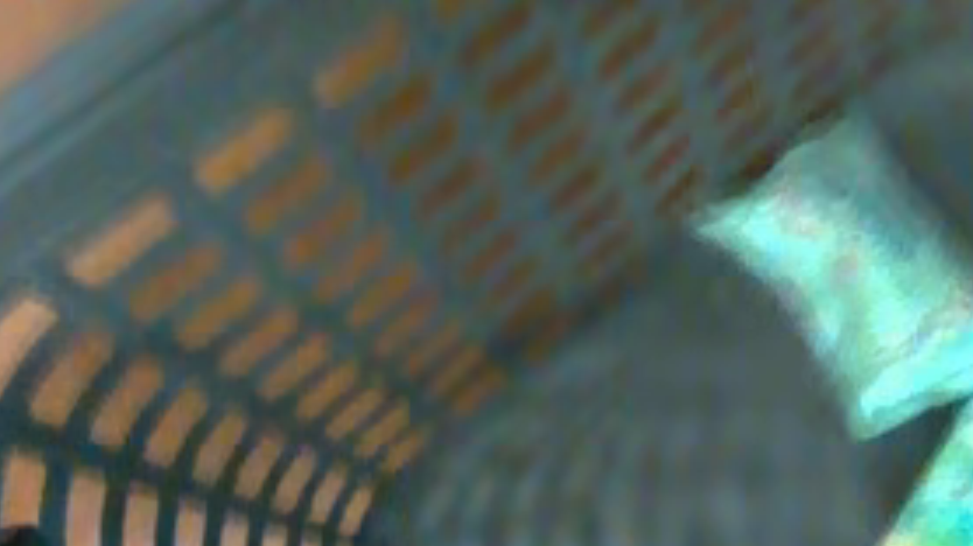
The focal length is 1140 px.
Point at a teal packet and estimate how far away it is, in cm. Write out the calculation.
Pixel: (918, 330)
Opposite edges: (779, 163), (964, 396)
Size in pixels = √((964 - 779)² + (396 - 163)²) = 298 px
Actual size ≈ 11.5 cm
Distance = focal length · actual size / size in pixels = 1140 · 11.5 / 298 = 44.0 cm
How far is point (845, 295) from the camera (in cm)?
41.8
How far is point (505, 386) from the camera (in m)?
0.447
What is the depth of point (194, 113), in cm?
26.6
